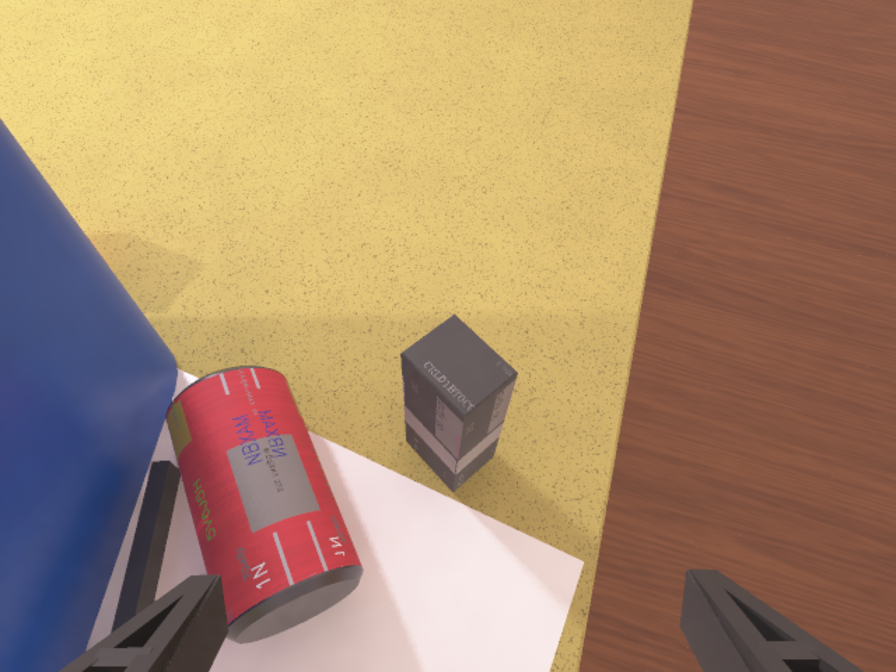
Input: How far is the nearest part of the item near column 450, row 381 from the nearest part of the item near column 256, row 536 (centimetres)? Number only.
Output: 5.0
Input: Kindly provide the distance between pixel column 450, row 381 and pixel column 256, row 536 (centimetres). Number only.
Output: 10.8
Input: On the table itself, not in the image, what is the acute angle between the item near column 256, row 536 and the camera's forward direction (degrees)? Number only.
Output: 30
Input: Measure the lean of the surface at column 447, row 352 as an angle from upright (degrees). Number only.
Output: 90
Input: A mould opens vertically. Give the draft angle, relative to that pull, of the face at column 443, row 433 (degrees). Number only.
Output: 0
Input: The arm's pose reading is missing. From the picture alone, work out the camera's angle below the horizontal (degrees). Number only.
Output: 58
